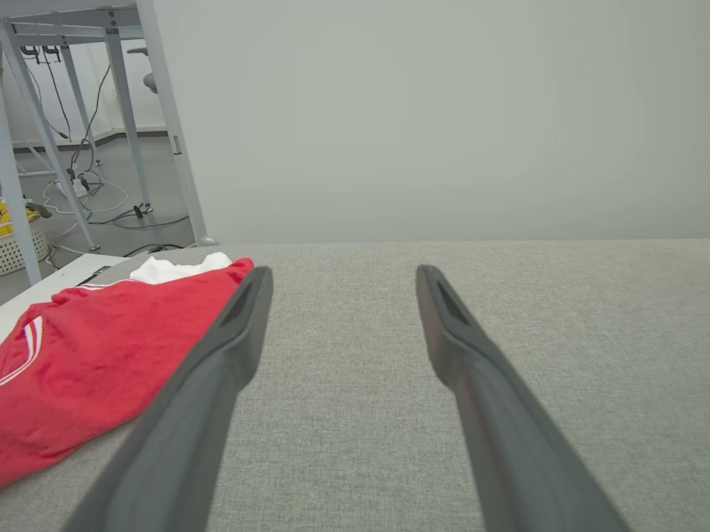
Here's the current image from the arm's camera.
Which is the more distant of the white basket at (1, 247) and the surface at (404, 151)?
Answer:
It would be the white basket at (1, 247).
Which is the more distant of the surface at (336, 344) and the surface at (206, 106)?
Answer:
It would be the surface at (206, 106).
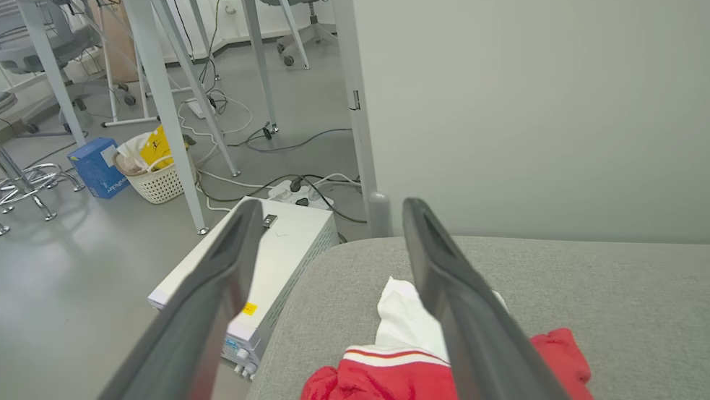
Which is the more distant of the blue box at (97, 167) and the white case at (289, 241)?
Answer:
It would be the blue box.
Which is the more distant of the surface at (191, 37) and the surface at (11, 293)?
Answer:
It would be the surface at (191, 37).
